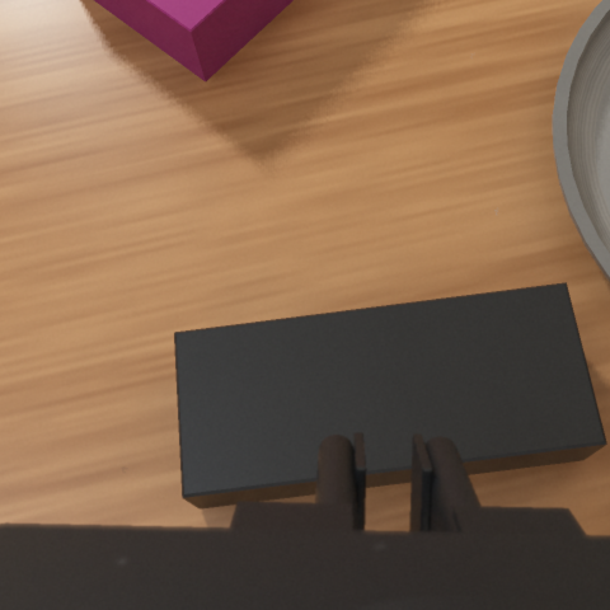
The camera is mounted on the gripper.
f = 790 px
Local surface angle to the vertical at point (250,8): 0 degrees
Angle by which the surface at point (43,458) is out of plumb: 90 degrees
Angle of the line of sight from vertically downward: 22 degrees
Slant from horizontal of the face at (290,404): 0 degrees
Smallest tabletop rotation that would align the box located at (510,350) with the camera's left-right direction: 6 degrees
